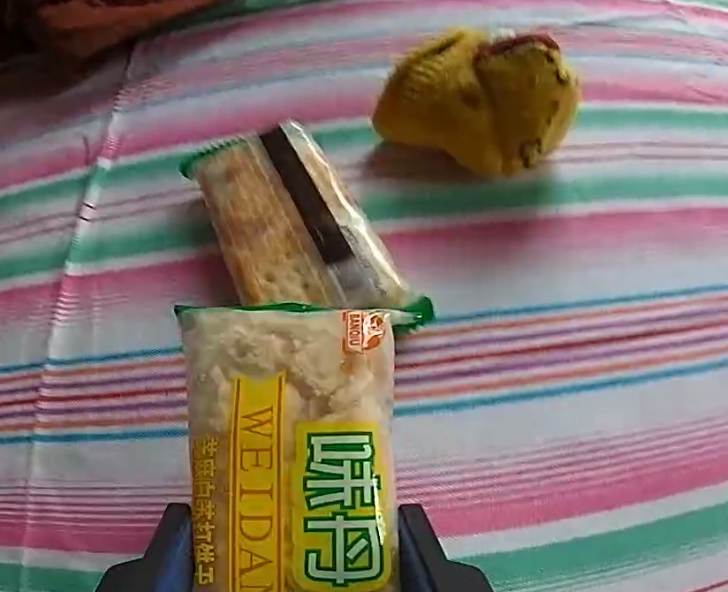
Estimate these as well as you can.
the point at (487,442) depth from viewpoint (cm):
16.3
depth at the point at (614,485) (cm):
15.2
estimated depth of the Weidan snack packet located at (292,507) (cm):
10.6
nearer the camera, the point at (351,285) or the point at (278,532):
point at (278,532)
